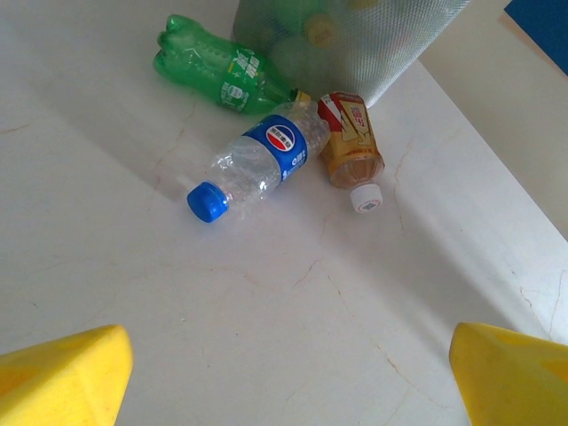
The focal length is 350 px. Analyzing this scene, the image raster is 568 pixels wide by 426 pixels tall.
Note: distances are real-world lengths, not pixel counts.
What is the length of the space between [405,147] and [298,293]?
287mm

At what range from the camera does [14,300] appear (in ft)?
0.70

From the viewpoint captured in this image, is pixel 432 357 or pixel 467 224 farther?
pixel 467 224

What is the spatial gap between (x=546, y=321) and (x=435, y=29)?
36.4 centimetres

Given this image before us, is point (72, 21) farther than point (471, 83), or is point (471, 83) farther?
point (471, 83)

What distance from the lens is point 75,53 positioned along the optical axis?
330mm

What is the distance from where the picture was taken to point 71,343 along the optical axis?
8.1cm

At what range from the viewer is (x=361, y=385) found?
0.918 ft

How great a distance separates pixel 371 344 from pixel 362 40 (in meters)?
0.29

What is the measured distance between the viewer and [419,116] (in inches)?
21.36

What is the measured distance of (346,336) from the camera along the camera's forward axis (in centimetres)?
29.7

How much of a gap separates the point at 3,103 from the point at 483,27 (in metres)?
0.72

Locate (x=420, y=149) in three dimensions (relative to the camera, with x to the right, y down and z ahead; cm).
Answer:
(19.3, -8.9, 49.4)

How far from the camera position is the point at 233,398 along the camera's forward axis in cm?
23.7

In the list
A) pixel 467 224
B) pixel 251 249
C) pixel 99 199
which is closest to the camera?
pixel 99 199

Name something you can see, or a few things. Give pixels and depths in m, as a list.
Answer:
- green bottle [222, 66]: 0.331 m
- bin [355, 45]: 0.348 m
- orange-labelled bottle [351, 146]: 0.350 m
- blue-labelled bottle [257, 163]: 0.290 m

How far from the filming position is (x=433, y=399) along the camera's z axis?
0.30m

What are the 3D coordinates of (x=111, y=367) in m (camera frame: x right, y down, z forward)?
(-0.043, 0.038, 0.085)
